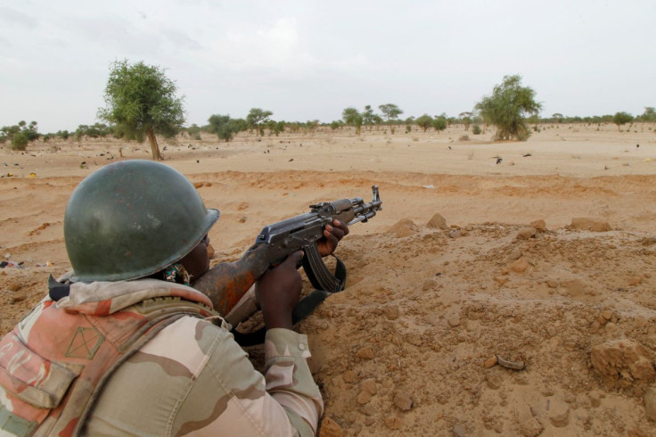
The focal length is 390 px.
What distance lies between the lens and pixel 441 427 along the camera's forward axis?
176 cm

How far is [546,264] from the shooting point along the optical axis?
290cm

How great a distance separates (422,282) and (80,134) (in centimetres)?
4787

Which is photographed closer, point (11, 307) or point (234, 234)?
point (11, 307)

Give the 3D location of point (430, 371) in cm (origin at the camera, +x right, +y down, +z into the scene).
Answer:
(53, 79, 202)

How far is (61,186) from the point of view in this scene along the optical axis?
10.9 metres

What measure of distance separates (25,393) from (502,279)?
105 inches

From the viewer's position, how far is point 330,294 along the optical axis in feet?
9.26

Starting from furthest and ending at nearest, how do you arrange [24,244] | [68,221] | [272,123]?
[272,123]
[24,244]
[68,221]

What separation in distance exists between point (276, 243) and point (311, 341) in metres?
0.64

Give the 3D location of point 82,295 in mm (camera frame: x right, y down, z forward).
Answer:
(-770, 242, 1221)

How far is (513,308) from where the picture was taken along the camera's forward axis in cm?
228

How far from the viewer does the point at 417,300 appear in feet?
8.68

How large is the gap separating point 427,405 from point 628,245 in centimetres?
235

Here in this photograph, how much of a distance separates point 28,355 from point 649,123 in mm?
59085

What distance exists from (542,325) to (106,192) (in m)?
2.21

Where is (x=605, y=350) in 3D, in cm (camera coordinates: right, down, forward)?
(124, 59, 173)

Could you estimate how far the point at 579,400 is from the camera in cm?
172

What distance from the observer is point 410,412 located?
6.07 ft

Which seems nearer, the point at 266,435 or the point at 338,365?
the point at 266,435

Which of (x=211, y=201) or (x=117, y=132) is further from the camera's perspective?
(x=117, y=132)

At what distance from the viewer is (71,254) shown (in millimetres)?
1566

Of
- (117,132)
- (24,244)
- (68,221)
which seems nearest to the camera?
(68,221)
